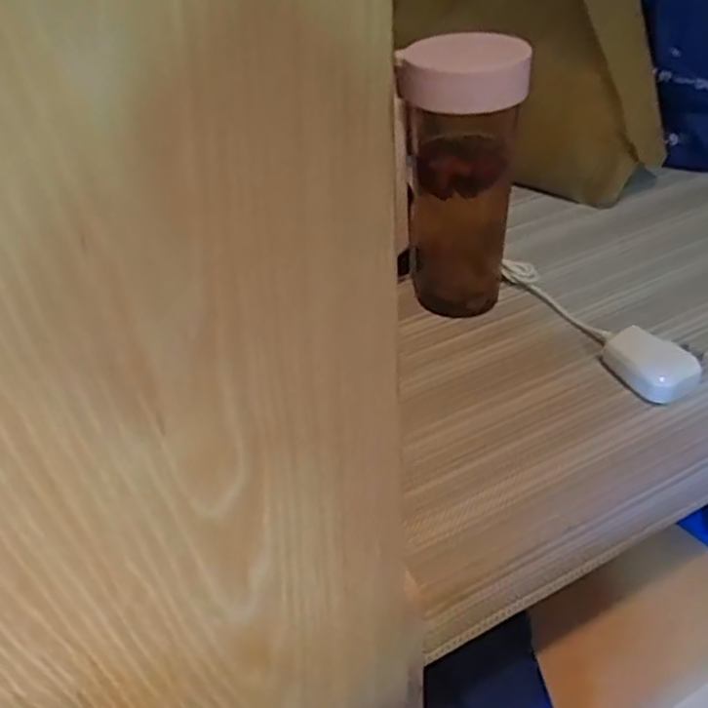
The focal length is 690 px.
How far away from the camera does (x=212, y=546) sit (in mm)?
234

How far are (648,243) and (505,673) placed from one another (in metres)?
0.42

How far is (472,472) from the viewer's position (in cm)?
42.6

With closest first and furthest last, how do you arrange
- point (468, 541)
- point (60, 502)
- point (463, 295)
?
point (60, 502) < point (468, 541) < point (463, 295)

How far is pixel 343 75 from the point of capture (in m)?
0.17

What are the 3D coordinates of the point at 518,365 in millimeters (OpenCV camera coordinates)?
(119, 8, 500)

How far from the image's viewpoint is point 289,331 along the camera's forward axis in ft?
0.66

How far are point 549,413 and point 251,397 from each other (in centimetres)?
30.4

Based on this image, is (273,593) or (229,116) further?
(273,593)

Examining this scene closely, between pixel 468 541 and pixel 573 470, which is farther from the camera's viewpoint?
pixel 573 470

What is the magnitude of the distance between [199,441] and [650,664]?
0.73 metres

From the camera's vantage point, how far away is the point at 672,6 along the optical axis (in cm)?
61.8

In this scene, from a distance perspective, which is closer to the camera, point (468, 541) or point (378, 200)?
point (378, 200)

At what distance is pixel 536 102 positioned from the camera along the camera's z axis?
0.65m

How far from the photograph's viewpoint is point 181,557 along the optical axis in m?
0.23

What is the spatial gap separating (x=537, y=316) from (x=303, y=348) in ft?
1.21

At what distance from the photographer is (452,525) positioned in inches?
15.51

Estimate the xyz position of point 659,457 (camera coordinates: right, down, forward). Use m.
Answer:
(0.188, 0.064, 0.426)

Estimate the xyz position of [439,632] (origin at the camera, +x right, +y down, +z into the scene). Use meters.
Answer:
(0.047, 0.153, 0.380)

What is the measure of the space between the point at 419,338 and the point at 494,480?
0.476 feet

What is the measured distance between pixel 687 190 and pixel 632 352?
0.28 m

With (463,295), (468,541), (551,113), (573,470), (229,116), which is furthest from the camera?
(551,113)

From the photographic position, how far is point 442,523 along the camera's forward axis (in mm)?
395
